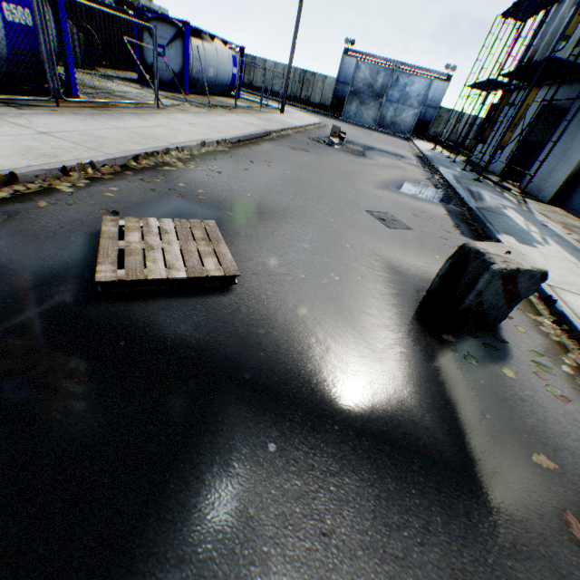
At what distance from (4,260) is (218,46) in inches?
802

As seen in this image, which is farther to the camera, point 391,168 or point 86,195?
point 391,168

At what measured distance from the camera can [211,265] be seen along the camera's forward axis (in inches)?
123

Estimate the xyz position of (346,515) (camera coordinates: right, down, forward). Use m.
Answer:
(0.33, 1.30, 1.67)

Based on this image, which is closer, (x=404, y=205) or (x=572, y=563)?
(x=572, y=563)

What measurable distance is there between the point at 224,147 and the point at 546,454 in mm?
9169

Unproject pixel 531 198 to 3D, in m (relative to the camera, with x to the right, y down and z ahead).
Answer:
(11.13, -4.24, 13.36)

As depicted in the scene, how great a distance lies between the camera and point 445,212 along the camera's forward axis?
818 centimetres

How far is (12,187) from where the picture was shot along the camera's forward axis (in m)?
3.75

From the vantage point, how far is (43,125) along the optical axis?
224 inches

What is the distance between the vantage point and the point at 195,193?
514 centimetres

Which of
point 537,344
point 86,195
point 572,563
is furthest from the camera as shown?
point 86,195

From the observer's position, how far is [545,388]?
295cm

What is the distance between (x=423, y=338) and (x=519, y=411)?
1.01m

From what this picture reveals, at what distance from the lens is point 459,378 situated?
2814 mm

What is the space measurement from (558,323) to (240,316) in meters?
4.45

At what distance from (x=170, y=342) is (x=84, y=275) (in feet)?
4.04

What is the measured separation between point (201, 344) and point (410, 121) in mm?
38482

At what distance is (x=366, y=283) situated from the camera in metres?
3.91

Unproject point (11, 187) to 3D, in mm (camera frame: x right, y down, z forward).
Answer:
(-3602, -1329, 3748)

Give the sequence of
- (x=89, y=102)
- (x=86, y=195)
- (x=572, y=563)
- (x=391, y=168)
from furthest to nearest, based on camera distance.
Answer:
1. (x=391, y=168)
2. (x=89, y=102)
3. (x=86, y=195)
4. (x=572, y=563)

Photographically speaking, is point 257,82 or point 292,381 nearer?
point 292,381

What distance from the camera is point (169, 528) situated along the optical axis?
1.45 meters
